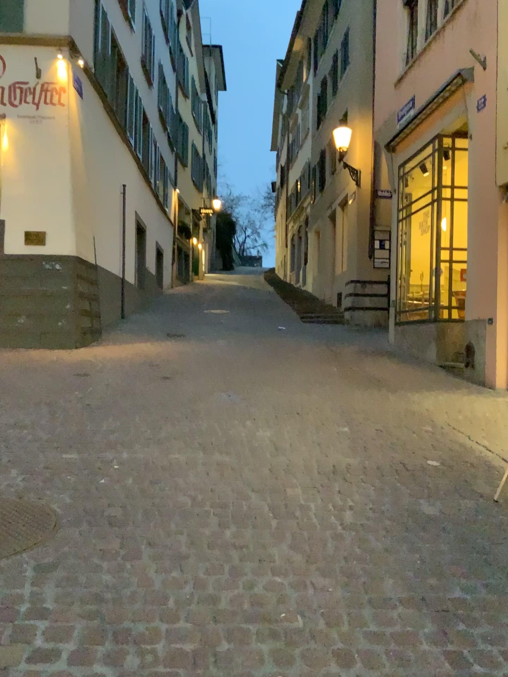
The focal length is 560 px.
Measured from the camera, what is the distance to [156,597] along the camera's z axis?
2.12 meters

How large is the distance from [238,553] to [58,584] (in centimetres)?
76

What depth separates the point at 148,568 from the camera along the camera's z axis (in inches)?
91.5

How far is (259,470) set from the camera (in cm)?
356

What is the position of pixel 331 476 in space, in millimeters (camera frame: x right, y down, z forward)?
(488, 909, 3525)

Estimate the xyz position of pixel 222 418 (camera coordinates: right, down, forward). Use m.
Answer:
(-0.26, 0.75, 4.83)

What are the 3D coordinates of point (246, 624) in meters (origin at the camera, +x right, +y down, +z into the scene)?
(-0.02, 1.04, 2.00)

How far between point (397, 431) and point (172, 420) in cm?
184

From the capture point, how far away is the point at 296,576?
2348 millimetres

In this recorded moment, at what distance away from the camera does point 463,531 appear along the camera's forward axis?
9.37 feet

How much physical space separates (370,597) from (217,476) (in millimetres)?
1387

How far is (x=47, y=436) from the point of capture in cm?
403

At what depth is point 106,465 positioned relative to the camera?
351 centimetres

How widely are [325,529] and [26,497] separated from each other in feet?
5.13

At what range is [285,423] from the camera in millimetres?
4734

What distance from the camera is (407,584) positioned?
92.1 inches

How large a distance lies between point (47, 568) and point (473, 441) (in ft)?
10.8
